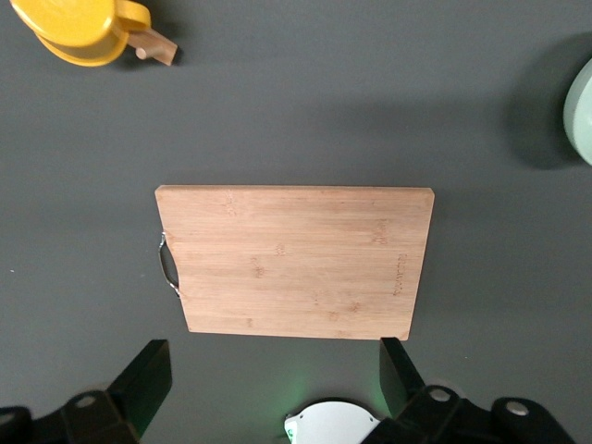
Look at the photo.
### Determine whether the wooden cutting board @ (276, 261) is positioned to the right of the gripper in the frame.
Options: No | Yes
No

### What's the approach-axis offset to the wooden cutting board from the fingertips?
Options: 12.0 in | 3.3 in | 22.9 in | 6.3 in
12.0 in

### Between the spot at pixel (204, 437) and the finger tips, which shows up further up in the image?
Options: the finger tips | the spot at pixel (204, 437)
the finger tips

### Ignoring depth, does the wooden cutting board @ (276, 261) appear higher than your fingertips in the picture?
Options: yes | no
yes

